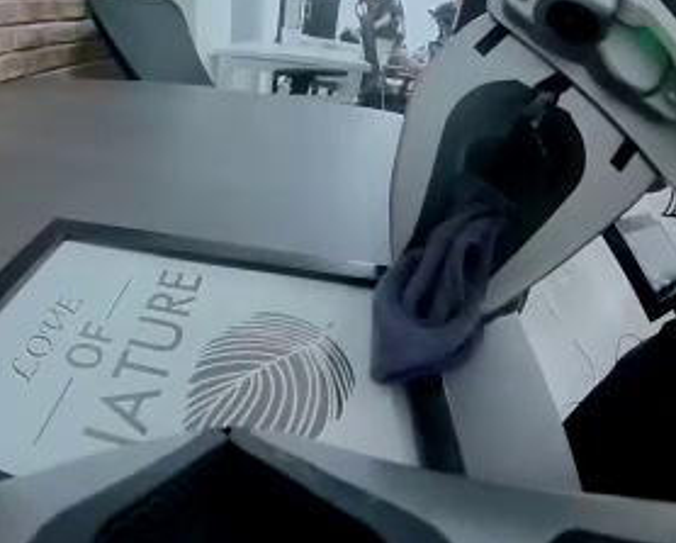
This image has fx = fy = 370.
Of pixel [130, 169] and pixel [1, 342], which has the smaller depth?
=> Should be pixel [1, 342].
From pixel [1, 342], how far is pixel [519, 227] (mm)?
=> I get 215 mm.
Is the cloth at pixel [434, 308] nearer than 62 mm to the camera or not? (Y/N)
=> N
